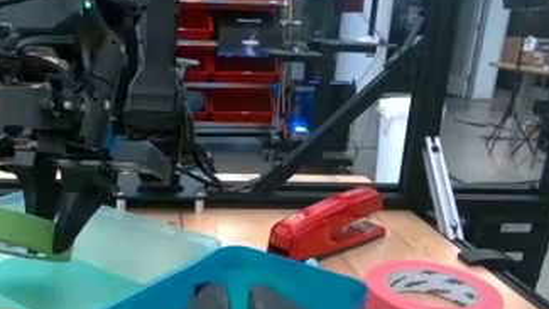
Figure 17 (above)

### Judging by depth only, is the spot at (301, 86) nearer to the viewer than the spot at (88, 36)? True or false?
false

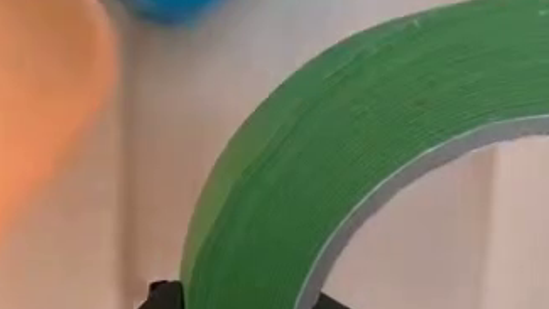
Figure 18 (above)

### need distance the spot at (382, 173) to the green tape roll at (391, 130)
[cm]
Best guess: 0.7 cm.

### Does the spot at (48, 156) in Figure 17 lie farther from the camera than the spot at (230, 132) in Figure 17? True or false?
false

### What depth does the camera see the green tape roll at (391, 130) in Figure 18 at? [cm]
Approximately 9.0 cm.

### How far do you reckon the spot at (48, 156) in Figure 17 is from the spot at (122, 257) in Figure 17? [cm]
Approximately 13.1 cm.

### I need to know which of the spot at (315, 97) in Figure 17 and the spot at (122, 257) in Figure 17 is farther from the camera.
My answer is the spot at (315, 97) in Figure 17.

